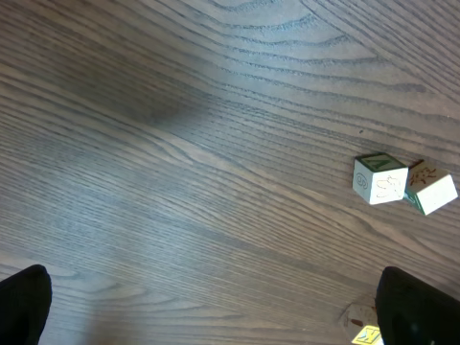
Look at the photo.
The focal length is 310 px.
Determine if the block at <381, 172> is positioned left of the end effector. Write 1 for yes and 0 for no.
0

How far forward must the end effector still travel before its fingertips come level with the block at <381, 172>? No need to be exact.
15 cm more.

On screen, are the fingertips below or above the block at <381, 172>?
In the photo, the fingertips are below the block at <381, 172>.

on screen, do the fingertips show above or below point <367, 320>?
In the image, the fingertips are above point <367, 320>.

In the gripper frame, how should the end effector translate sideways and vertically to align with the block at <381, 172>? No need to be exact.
Shift 14 cm to the right and 4 cm down.

